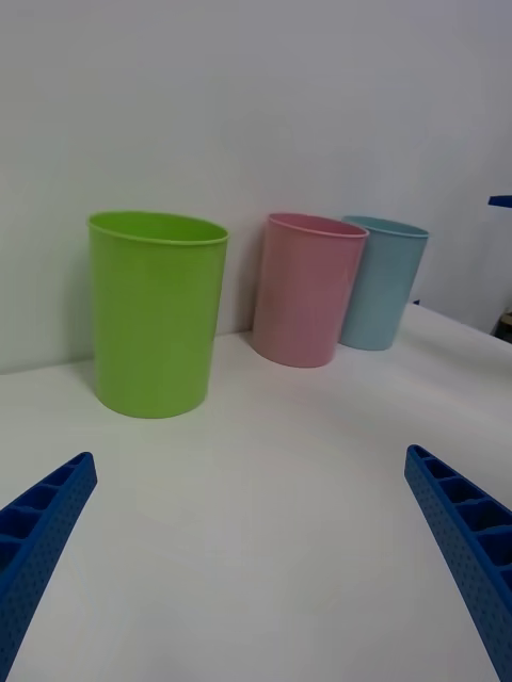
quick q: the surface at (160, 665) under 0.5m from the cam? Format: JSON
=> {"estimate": true}
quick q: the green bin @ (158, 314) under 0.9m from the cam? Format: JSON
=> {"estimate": true}
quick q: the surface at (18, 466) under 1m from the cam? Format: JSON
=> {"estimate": true}
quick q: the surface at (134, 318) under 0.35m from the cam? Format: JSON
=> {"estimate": false}
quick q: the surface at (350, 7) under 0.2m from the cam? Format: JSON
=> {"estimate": false}
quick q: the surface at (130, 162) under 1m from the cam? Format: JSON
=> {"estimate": true}
